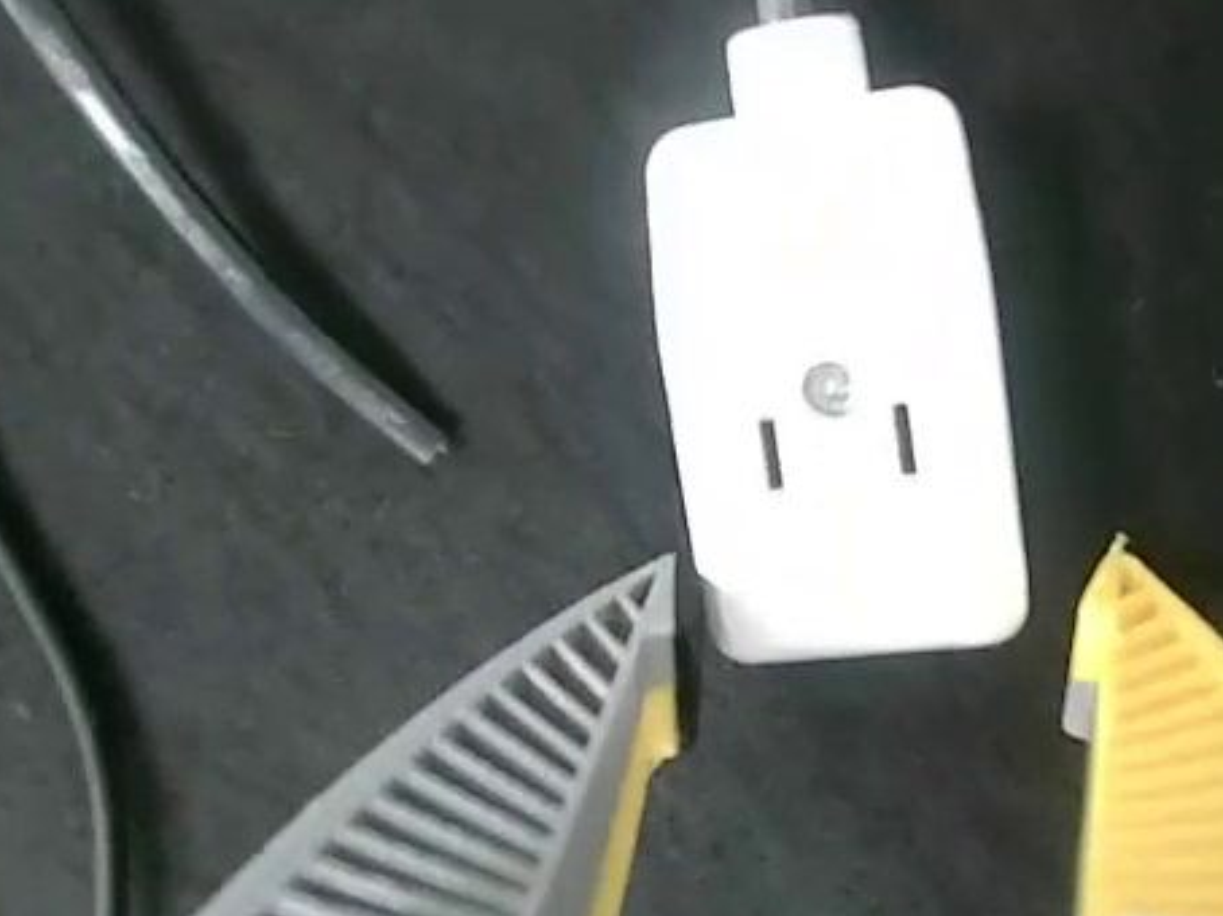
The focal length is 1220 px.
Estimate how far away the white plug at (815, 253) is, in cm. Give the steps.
Actual size ≈ 5.6 cm
Endpoints: (783, 23), (873, 652)
Apparent size = √((873 − 783)² + (652 − 23)²) = 635 px
Depth = focal length × actual size / apparent size = 1220 × 5.6 / 635 = 10.8 cm
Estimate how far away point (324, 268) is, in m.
0.143
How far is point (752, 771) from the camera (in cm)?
14.0
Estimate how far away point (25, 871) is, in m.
0.167
